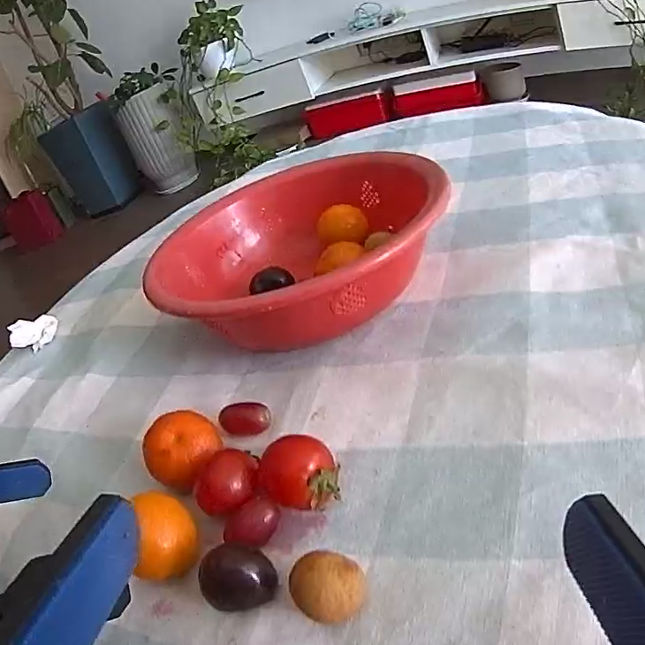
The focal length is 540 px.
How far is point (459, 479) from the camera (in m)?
0.21
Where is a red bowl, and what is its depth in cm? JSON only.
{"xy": [201, 270], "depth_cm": 36.6}
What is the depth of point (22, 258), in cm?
259.0
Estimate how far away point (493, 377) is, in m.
0.25
